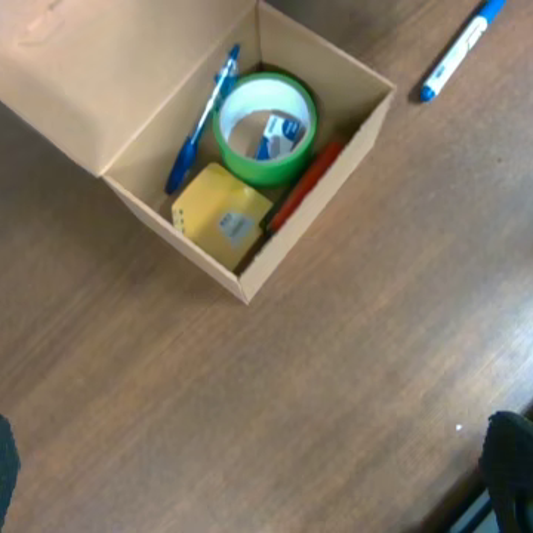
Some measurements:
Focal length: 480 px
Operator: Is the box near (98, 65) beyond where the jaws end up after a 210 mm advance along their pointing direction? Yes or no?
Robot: yes
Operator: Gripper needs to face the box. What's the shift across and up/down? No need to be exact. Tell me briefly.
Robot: It needs 123 mm to the left and 49 mm up.
